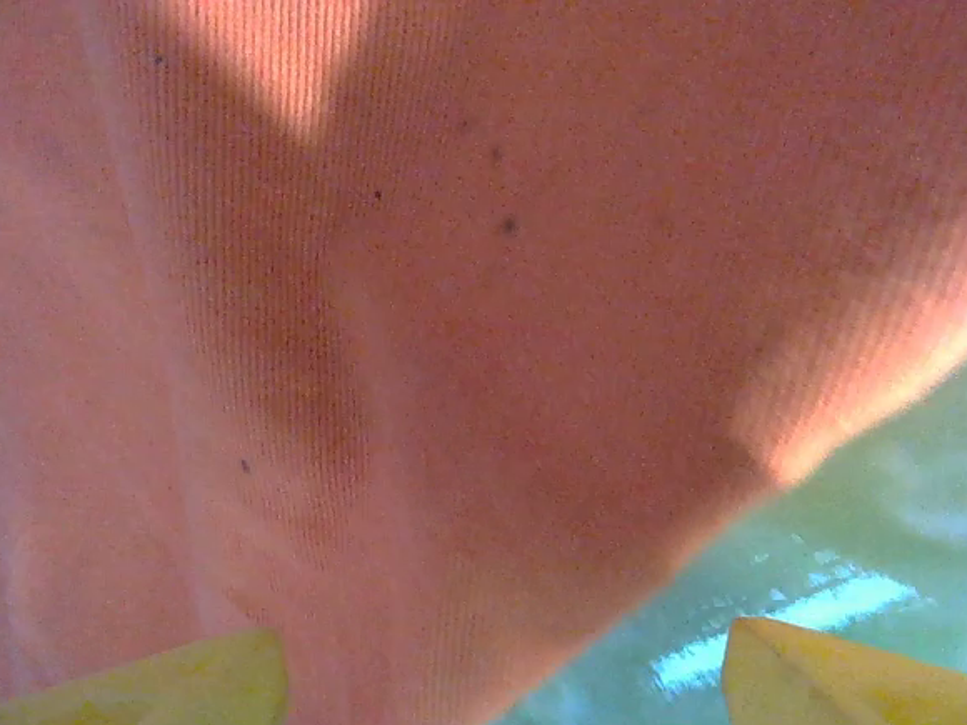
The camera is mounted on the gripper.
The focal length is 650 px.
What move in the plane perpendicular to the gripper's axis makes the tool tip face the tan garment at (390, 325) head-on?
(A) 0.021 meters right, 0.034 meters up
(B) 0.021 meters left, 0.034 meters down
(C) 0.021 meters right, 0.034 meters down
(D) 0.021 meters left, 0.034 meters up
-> D
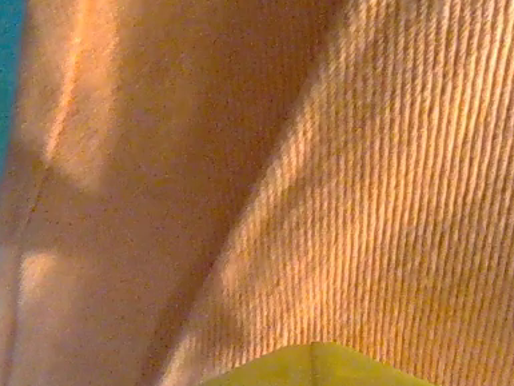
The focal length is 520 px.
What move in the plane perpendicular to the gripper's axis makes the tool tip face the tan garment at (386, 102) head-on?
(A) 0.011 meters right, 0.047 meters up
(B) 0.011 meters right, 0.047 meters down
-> A
